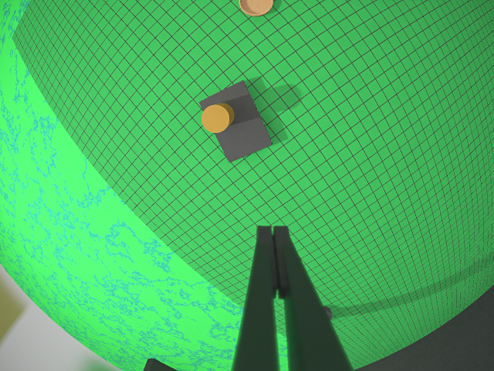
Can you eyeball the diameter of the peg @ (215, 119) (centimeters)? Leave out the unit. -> 4
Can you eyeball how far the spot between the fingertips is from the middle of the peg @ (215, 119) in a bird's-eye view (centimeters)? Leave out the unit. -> 8
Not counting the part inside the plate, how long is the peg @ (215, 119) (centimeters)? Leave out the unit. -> 5
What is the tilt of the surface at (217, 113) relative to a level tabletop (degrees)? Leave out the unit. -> 0
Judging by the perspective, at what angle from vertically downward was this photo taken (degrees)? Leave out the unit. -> 24
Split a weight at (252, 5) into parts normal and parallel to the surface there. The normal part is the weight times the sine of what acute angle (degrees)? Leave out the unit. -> 90
